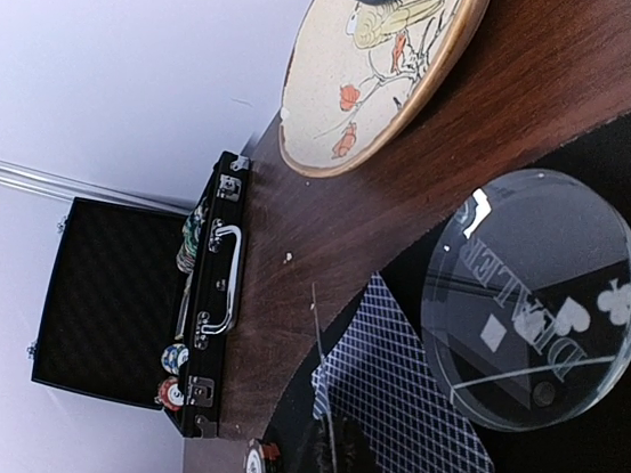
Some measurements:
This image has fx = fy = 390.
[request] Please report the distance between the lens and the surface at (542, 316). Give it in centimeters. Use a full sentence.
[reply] The estimated depth of the surface at (542, 316) from the camera is 7.1 centimeters.
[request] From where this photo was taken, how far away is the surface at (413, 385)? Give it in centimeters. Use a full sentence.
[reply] In camera coordinates, the surface at (413, 385) has a depth of 10.7 centimeters.
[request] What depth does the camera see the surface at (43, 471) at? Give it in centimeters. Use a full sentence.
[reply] From the lens, the surface at (43, 471) is about 40.9 centimeters away.
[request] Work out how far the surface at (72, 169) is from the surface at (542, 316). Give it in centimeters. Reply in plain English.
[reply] Straight-line distance, the surface at (72, 169) to the surface at (542, 316): 60.9 centimeters.
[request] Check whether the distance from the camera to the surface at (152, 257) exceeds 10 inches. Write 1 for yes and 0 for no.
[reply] 1
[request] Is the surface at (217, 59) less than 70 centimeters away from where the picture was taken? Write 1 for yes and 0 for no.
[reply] 1
